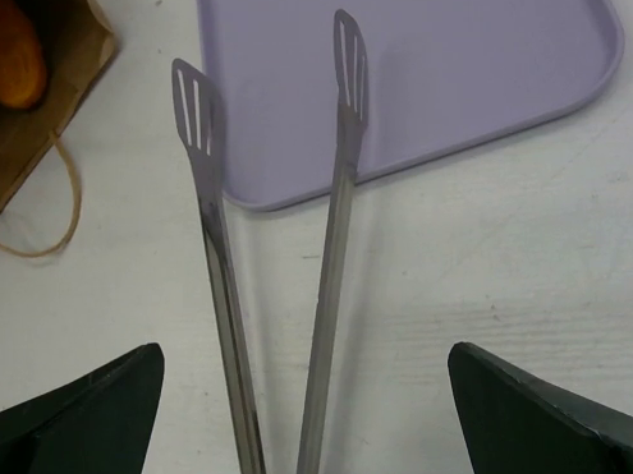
- How much left-right adjustment before the fingers are lined up with the tray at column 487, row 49? Answer in a sentence.
- Seen from the wrist camera, the tray is offset from the fingertips by 0.096 metres to the right.
- What's the camera's distance to the tray? Answer in a sentence.
- From the viewpoint of this photo, the tray is 0.265 metres away.
